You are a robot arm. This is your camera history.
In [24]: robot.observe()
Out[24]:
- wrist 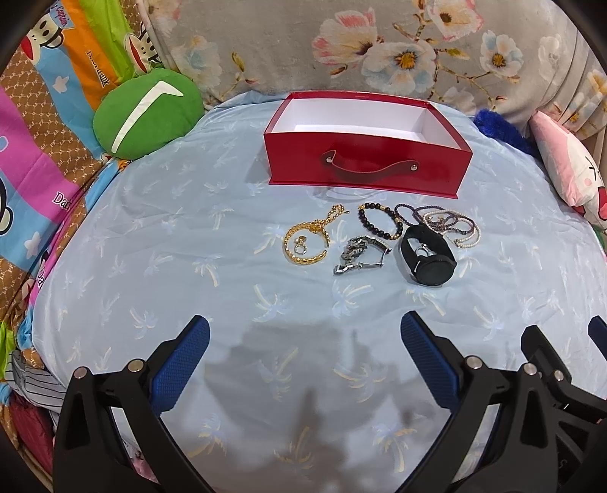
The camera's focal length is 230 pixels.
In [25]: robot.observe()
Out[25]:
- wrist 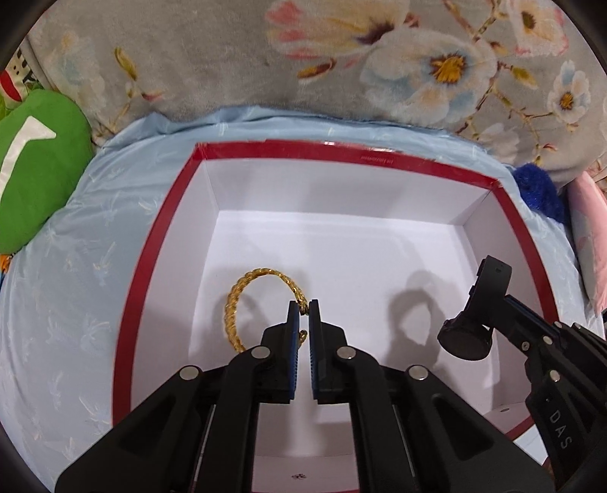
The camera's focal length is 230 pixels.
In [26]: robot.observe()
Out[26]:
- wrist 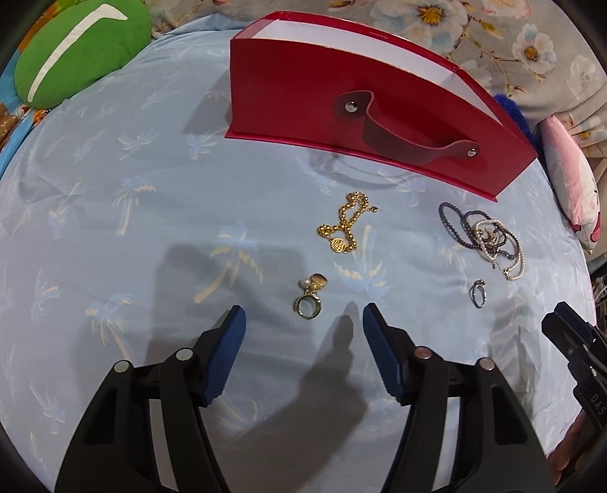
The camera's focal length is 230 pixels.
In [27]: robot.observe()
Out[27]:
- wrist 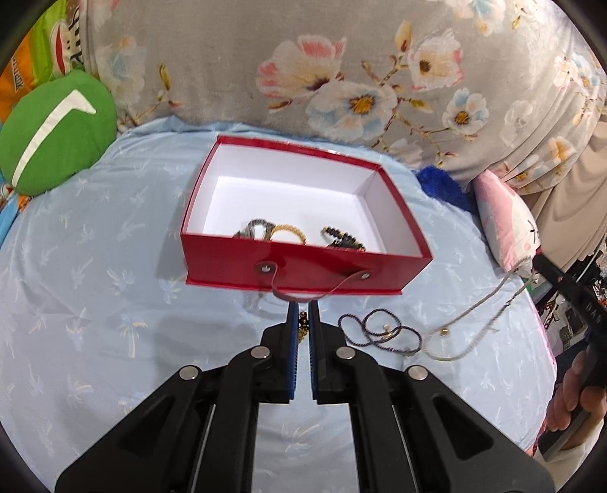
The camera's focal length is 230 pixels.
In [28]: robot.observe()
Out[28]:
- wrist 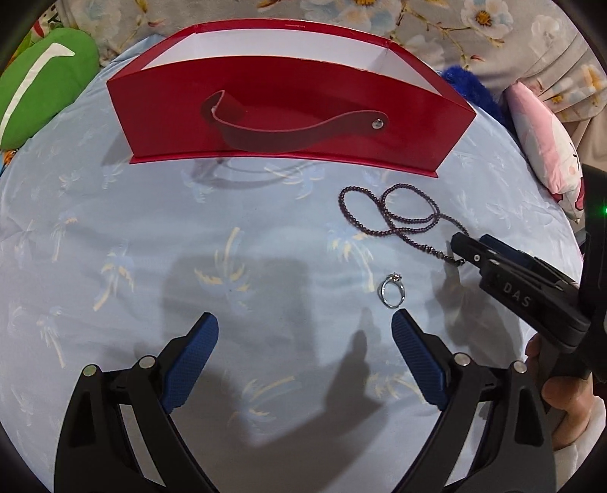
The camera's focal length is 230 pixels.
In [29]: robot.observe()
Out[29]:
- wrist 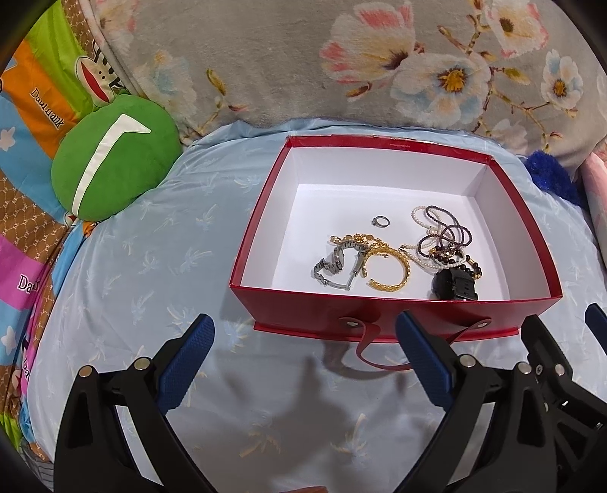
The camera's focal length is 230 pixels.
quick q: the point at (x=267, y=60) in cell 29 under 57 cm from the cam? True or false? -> true
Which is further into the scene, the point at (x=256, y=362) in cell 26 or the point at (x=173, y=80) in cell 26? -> the point at (x=173, y=80) in cell 26
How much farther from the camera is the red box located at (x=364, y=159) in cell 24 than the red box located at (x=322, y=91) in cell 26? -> 17.2 cm
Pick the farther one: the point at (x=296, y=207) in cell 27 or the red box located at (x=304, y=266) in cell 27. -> the point at (x=296, y=207) in cell 27
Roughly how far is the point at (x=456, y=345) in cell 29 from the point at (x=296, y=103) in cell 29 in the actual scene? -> 49.9 cm
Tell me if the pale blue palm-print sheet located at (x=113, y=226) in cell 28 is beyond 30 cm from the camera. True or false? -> false
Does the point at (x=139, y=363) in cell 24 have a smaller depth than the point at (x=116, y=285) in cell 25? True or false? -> true
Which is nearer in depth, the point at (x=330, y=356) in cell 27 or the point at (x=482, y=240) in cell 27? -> the point at (x=330, y=356) in cell 27
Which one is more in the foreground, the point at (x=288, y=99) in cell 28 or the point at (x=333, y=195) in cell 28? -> the point at (x=288, y=99) in cell 28
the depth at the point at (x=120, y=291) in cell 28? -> 12.1 cm
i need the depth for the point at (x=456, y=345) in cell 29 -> 19.5 cm
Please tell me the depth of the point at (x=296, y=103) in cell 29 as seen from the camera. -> 42.3 cm
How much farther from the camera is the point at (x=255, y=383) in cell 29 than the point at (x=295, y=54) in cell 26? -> 8.2 cm
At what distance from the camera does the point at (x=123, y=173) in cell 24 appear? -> 48.5 cm
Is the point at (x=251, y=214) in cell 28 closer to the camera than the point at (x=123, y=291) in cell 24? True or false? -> true
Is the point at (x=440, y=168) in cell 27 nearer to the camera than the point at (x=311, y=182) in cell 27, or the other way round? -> the point at (x=311, y=182) in cell 27
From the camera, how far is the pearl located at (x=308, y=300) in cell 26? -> 13.3 cm
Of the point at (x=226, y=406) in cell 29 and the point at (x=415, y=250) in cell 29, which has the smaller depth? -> the point at (x=226, y=406) in cell 29
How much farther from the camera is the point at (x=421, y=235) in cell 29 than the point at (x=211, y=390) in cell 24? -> 10.1 cm
